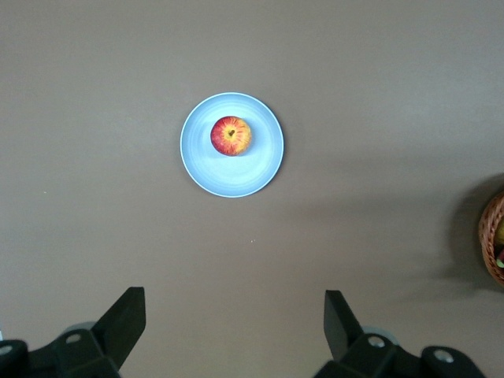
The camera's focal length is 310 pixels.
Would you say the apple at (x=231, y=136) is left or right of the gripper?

left

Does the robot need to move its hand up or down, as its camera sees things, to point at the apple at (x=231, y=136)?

up

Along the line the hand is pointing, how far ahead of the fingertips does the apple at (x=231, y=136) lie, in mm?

388 millimetres

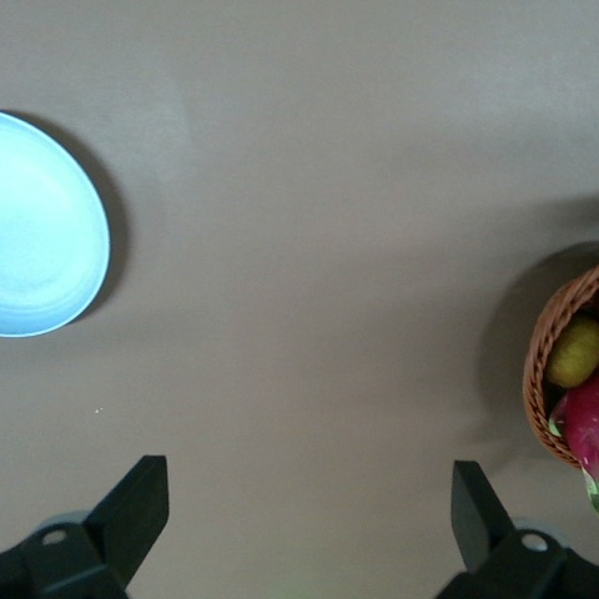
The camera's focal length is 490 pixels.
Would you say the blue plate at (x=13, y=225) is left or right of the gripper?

left

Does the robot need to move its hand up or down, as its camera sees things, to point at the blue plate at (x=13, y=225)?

up

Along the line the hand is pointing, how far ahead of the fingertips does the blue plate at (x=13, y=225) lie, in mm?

280 millimetres

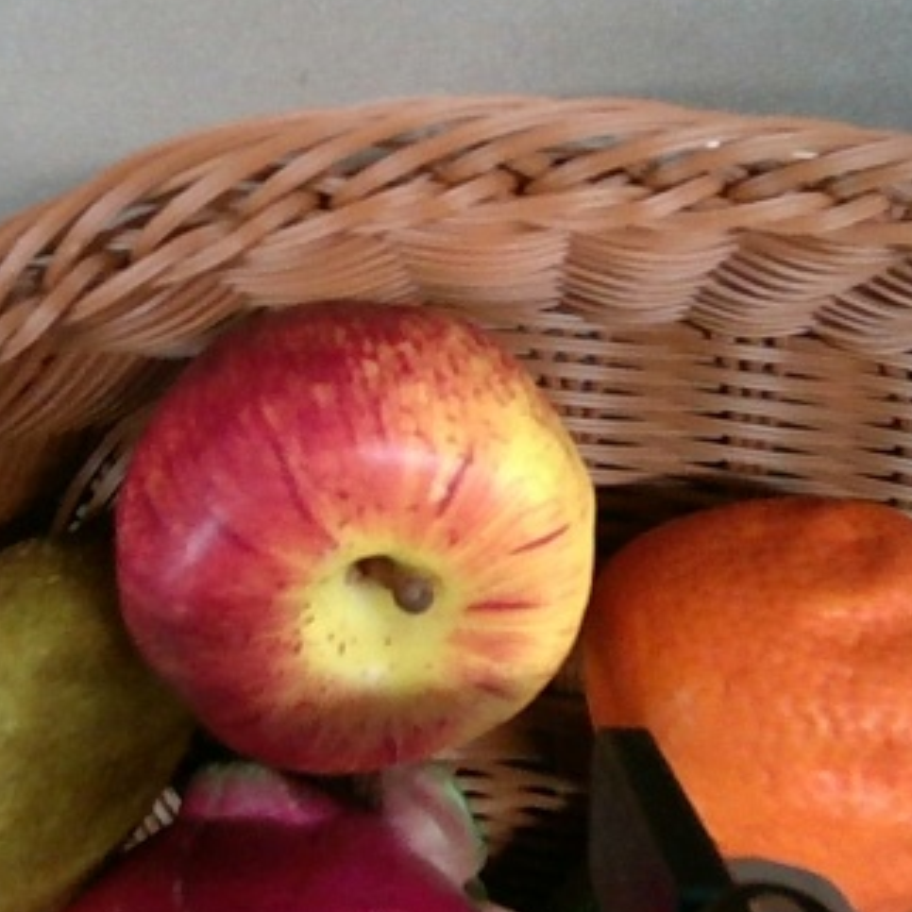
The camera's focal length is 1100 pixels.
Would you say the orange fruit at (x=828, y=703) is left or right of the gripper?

right

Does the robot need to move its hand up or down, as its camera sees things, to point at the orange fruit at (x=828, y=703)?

up

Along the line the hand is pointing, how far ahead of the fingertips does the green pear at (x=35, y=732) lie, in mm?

7 millimetres

